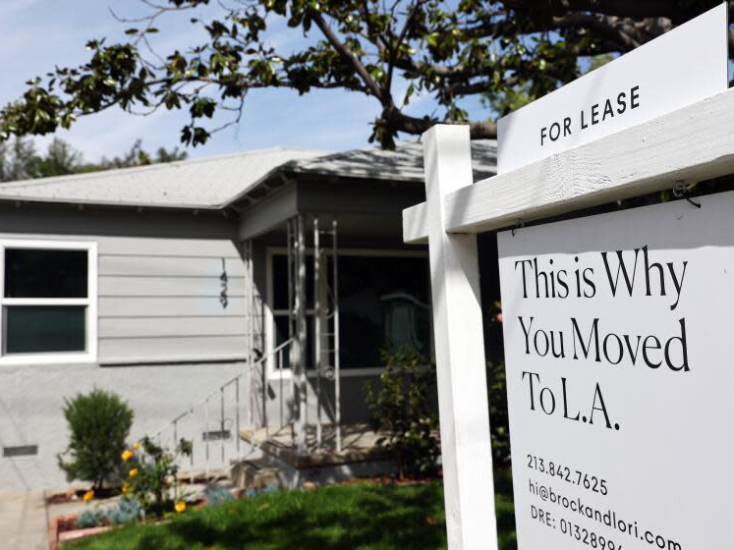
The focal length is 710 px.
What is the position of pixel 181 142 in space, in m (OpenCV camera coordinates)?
(-1.93, -1.37, 7.31)

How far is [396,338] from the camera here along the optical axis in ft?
34.7

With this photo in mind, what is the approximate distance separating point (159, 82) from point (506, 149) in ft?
18.1

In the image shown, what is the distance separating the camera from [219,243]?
992 centimetres

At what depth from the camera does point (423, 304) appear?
10755mm

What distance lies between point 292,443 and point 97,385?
2.86 metres

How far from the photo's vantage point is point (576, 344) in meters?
1.98

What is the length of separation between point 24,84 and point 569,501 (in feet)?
21.6

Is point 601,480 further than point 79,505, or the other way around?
point 79,505

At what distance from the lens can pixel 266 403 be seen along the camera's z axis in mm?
9711

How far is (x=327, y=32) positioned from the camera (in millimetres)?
6420

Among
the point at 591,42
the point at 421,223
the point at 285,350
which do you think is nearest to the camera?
the point at 421,223

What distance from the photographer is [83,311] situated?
9276 mm

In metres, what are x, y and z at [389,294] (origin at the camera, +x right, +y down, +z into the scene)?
(0.34, 0.29, 10.58)

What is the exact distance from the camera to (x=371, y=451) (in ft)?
25.3

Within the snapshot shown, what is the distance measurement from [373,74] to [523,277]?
496 centimetres

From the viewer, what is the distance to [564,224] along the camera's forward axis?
2031mm

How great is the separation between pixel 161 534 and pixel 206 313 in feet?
14.6

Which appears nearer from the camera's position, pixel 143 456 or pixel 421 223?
pixel 421 223

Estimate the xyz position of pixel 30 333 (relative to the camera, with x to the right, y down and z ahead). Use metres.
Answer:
(-4.31, 0.75, 9.02)

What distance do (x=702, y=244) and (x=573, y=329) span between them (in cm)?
49

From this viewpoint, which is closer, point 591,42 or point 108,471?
point 591,42

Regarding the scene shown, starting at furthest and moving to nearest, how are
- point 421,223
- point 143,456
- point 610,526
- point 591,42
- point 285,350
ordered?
point 285,350 > point 143,456 > point 591,42 > point 421,223 > point 610,526
